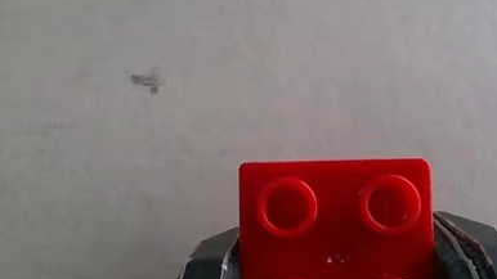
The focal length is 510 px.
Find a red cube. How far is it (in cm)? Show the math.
Pixel: (336, 256)
Endpoints: (241, 260), (433, 256)
Span in the image = sqrt((433 - 241)**2 + (260 - 256)**2) = 192 px
Physical span ~ 3.0 cm
Distance = focal length * physical span / span in the image = 510 * 3.0 / 192 = 8.0 cm
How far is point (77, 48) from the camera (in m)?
0.14
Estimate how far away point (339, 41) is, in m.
0.15
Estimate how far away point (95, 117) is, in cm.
13.7
